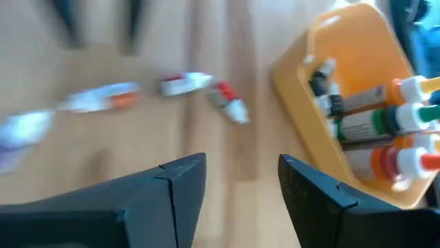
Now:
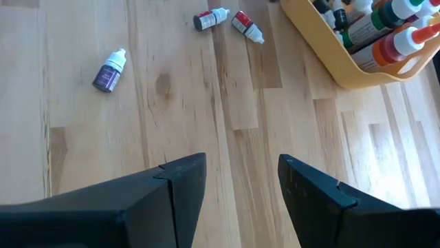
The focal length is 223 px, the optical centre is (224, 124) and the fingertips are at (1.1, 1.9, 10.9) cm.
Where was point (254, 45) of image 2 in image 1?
[234, 125]
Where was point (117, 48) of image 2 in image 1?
[33, 110]
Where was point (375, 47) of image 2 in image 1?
[374, 156]
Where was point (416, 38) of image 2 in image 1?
[424, 163]
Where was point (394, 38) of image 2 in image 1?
[398, 154]
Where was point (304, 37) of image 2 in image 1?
[294, 122]
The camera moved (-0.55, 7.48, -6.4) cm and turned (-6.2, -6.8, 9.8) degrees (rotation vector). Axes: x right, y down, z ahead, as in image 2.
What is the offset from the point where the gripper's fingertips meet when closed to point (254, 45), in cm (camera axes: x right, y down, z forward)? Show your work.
Match in image 1: (234, 125)
Lens distortion: small
With the camera's turn undone = (234, 125) rotated by (6.2, 6.8, -9.8) degrees = (259, 97)
Shift in y = 97 - 45 = 52 px
Pixels from centre = 97 - 124 = -27 px
Depth = (focal length * move down - pixels from centre * move ahead) / shift = (223 * 7.48 - (-27) * (-6.4)) / 52 = (1668.04 - 172.8) / 52 = 1495.24 / 52 = 28.8 cm
Right of the camera = (x - centre x) * depth / focal length = (254 - 224) * 28.8 / 223 = 3.9 cm
Down from the camera = (y - centre y) * depth / focal length = (45 - 124) * 28.8 / 223 = -10.2 cm
Offset = (right, down, depth) - fingertips = (3.9, -10.2, 28.8) - (1.1, 1.9, 10.9) = (2.8, -12.1, 17.9) cm
Between the fingers? no
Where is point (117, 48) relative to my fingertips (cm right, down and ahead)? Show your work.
Match in image 1: (33, 110)
Lens distortion: small
With the camera's turn undone = (33, 110) rotated by (6.2, 6.8, -9.8) degrees = (72, 116)
Shift in y = 116 - 48 = 68 px
Pixels from centre = 116 - 124 = -8 px
Depth = (focal length * move down - pixels from centre * move ahead) / shift = (223 * 7.48 - (-8) * (-6.4)) / 68 = (1668.04 - 51.2) / 68 = 1616.84 / 68 = 23.8 cm
Right of the camera = (x - centre x) * depth / focal length = (117 - 224) * 23.8 / 223 = -11.4 cm
Down from the camera = (y - centre y) * depth / focal length = (48 - 124) * 23.8 / 223 = -8.1 cm
Offset = (right, down, depth) - fingertips = (-11.4, -8.1, 23.8) - (1.1, 1.9, 10.9) = (-12.5, -10.0, 12.9) cm
Between the fingers? no
